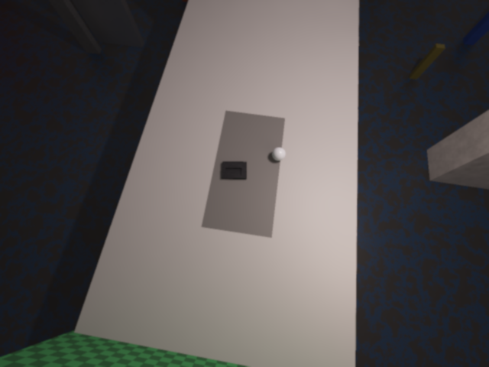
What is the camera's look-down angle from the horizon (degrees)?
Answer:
71 deg
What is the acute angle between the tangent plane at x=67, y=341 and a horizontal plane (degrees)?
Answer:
90 deg
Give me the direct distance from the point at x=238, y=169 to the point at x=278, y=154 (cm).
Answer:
16.4 cm
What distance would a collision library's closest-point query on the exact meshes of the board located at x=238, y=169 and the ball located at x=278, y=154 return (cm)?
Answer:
10.0 cm
